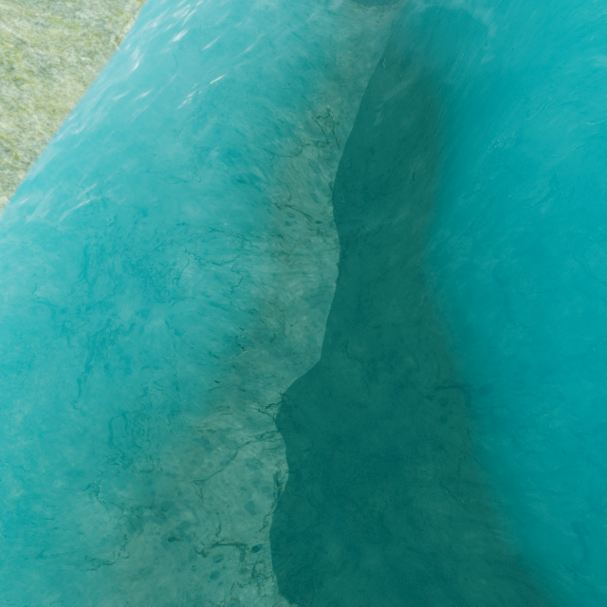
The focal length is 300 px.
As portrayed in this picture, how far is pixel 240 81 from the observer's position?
10594 mm

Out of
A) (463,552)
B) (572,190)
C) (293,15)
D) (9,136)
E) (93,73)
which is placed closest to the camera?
(572,190)

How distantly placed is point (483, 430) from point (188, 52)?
556 inches

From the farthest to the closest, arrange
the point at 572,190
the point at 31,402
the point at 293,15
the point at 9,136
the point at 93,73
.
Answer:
1. the point at 293,15
2. the point at 93,73
3. the point at 9,136
4. the point at 31,402
5. the point at 572,190

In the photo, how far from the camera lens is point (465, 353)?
249 inches

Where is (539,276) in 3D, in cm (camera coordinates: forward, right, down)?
(476, 370, -42)

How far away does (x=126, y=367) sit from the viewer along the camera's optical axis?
8.31 m

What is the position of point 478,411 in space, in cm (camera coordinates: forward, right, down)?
(598, 345, 212)

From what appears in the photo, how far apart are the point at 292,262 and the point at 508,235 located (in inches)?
247

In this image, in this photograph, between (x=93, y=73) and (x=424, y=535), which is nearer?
(x=424, y=535)

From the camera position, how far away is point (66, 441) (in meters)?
8.20

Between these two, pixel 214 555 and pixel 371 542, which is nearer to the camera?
pixel 214 555

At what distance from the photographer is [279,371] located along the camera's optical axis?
1001cm

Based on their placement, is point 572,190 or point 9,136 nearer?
point 572,190

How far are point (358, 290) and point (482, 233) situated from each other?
186 inches

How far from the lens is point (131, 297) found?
8.73m

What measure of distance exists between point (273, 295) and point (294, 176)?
16.1 ft

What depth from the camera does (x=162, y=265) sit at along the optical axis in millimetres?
8781

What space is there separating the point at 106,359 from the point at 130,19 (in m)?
11.3

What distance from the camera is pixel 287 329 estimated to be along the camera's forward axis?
32.7ft

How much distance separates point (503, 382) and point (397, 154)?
9.26m

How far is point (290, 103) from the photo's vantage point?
11336mm

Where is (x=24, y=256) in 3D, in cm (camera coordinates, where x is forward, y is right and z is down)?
(904, -832, -140)
